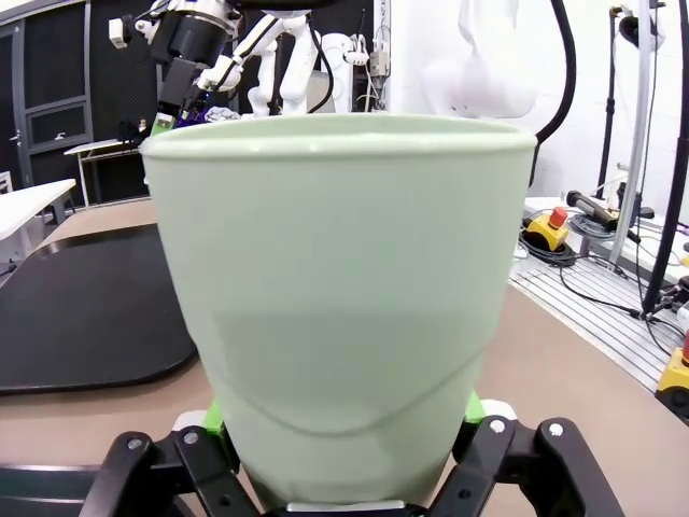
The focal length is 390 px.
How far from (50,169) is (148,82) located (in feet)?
4.95

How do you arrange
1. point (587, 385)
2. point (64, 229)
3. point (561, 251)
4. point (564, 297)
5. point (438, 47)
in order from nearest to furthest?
point (587, 385) → point (64, 229) → point (564, 297) → point (561, 251) → point (438, 47)

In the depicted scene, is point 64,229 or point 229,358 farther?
point 64,229

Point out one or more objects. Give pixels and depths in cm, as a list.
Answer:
- tumbler [338,290]: 5.7 cm

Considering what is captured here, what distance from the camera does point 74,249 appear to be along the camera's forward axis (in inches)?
18.01

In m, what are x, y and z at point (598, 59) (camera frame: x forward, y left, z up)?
(2.007, -1.746, 1.409)

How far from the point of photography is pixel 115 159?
3556 millimetres

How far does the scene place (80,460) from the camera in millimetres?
165

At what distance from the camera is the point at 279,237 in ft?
0.17

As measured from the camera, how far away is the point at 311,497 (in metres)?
0.09

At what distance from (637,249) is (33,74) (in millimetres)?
5119

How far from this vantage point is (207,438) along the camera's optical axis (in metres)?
0.09

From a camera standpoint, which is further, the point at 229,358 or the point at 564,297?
the point at 564,297

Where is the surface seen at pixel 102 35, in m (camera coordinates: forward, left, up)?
(3.130, 2.631, 2.504)

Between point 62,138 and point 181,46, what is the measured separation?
14.455 ft

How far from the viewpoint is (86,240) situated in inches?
18.73

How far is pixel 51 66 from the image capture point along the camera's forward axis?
3004mm

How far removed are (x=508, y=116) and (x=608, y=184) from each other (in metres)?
0.71
